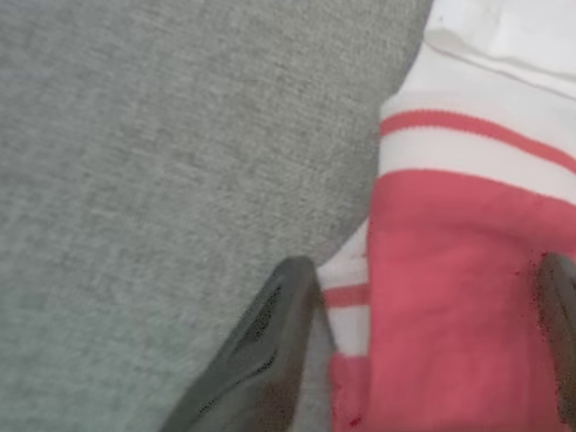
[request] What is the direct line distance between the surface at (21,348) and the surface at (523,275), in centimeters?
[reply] 8.1 cm
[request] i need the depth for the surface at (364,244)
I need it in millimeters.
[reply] 105 mm
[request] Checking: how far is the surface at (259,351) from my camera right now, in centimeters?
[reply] 8.2 cm
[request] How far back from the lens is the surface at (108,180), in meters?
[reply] 0.101 m
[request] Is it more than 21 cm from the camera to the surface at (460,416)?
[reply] No
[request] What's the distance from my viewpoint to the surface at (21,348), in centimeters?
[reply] 8.7 cm
